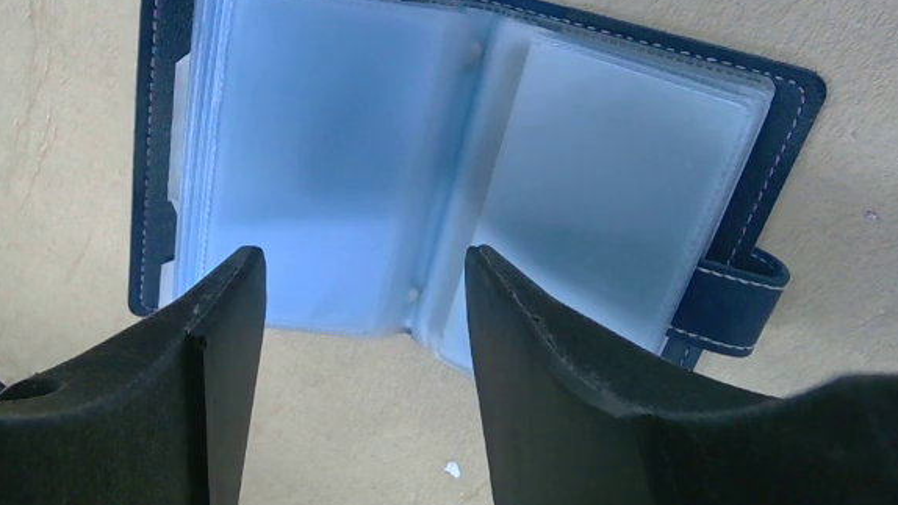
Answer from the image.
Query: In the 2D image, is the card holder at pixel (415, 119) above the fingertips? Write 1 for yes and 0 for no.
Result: 1.
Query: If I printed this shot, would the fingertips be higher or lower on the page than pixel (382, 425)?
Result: The fingertips are higher in the shot.
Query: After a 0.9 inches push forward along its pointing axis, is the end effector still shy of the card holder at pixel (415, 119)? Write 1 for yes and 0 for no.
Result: 1
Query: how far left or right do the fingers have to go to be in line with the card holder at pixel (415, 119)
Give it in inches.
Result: About 0.5 inches to the right, I think.
